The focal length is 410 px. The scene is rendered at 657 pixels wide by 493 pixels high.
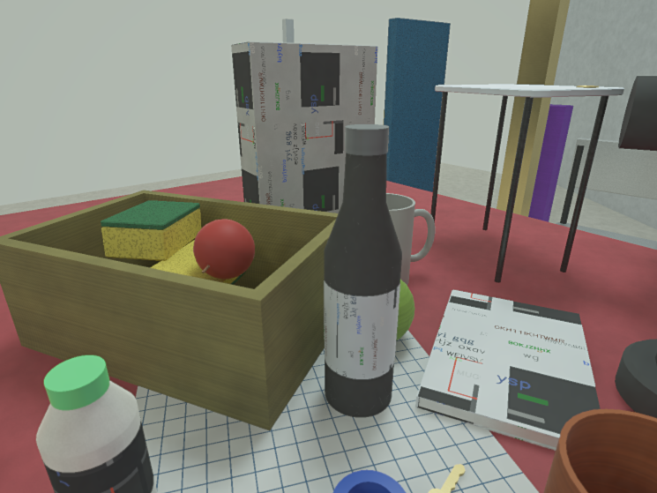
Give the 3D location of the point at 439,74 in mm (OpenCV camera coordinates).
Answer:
(714, -1105, 2654)

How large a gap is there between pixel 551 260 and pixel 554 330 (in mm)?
228

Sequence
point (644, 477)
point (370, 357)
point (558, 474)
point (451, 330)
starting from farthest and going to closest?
1. point (451, 330)
2. point (370, 357)
3. point (644, 477)
4. point (558, 474)

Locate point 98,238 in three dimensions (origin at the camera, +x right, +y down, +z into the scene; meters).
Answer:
(-0.275, -0.009, 0.487)

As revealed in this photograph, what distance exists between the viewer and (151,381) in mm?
367

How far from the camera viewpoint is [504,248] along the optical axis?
546 millimetres

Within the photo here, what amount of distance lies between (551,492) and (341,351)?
0.16 meters

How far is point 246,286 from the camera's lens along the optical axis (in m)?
0.54

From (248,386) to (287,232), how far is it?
20.4cm

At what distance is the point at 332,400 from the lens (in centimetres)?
35.1

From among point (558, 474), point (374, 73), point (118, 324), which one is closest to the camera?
point (558, 474)

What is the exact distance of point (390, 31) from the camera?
2.36m

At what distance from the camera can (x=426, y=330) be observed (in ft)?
1.51

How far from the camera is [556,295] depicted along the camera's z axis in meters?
0.54

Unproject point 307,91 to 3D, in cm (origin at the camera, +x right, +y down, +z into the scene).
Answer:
(-2.7, -19.6, 51.9)

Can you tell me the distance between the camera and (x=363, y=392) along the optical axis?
1.096ft

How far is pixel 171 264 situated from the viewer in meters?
0.41

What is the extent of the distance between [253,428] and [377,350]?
119mm

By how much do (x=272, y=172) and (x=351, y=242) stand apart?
0.27m

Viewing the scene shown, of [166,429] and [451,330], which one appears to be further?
[451,330]

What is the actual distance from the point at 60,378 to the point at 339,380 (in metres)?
0.20

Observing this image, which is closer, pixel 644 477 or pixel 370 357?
pixel 644 477
